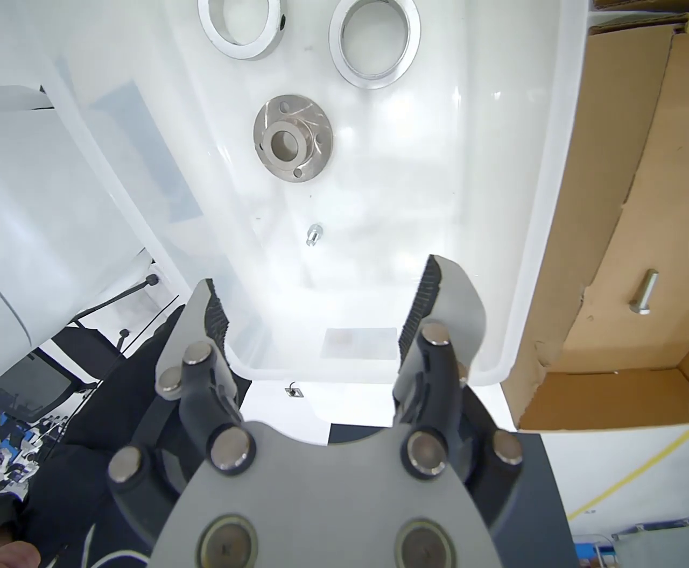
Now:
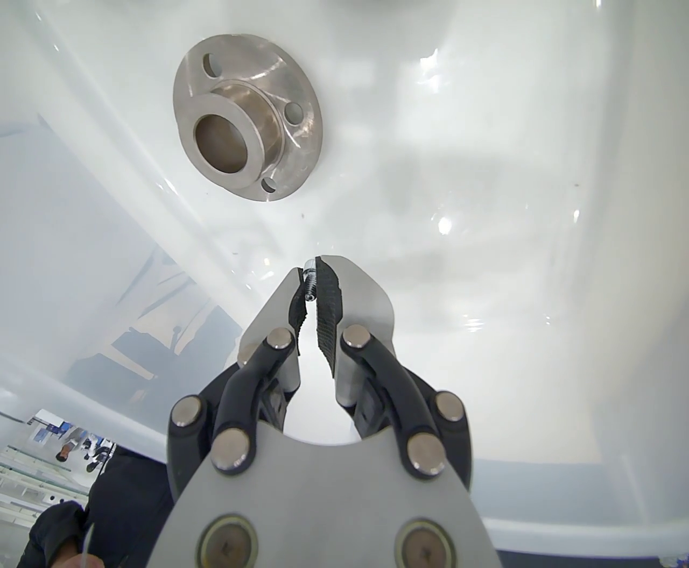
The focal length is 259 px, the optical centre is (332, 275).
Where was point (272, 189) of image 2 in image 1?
[298, 175]
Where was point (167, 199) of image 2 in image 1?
[222, 174]
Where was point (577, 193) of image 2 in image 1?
[455, 193]
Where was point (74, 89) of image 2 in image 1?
[183, 95]
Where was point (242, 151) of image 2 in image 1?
[295, 151]
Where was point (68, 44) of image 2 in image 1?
[189, 70]
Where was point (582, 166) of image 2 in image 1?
[456, 179]
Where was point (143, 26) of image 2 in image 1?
[245, 76]
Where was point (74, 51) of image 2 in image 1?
[192, 75]
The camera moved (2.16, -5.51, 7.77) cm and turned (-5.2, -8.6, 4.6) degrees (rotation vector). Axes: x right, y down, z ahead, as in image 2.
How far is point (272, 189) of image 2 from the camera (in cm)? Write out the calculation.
In image 1: (298, 175)
Lens distortion: small
Without the rotation = (298, 175) rotated by (5.2, 8.6, -4.6) degrees = (327, 150)
Disparity in x = 327 - 272 = 55 px
Pixels from centre = 327 - 332 = -5 px
Depth = (focal length * move right - pixels from centre * move ahead) / disparity = (259 * 2.16 - (-5) * 7.77) / 55 = (559.44 - (-38.85)) / 55 = 598.29 / 55 = 10.9 cm
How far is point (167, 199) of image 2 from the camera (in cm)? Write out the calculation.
In image 1: (222, 174)
Lens distortion: small
Without the rotation = (222, 174) rotated by (5.2, 8.6, -4.6) degrees = (254, 160)
Disparity in x = 254 - 167 = 87 px
Pixels from centre = 254 - 332 = -78 px
Depth = (focal length * move right - pixels from centre * move ahead) / disparity = (259 * 2.16 - (-78) * 7.77) / 87 = (559.44 - (-606.06)) / 87 = 1165.5 / 87 = 13.4 cm
